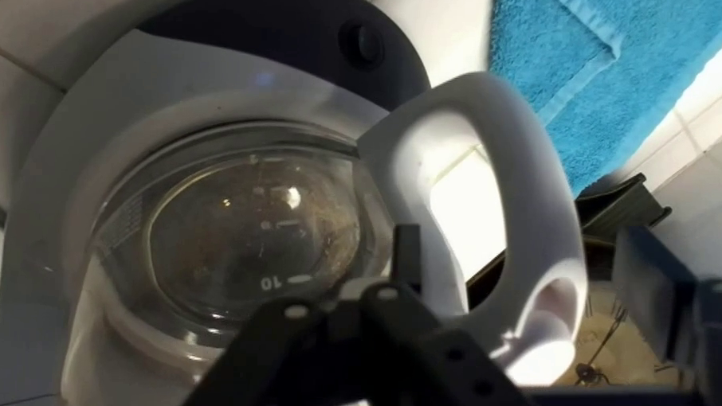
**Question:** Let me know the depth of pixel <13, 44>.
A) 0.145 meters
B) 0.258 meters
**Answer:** B) 0.258 meters

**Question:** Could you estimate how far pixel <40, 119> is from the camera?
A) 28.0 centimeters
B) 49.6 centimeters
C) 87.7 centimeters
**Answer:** A) 28.0 centimeters

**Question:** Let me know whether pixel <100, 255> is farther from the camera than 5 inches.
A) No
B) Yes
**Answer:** B) Yes

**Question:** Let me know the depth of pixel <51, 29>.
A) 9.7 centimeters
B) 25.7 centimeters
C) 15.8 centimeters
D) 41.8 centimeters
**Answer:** B) 25.7 centimeters

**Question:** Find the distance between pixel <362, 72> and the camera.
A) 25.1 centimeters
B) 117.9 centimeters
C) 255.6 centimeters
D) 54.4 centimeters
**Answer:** A) 25.1 centimeters

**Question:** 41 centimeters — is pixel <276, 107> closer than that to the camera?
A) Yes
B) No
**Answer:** A) Yes

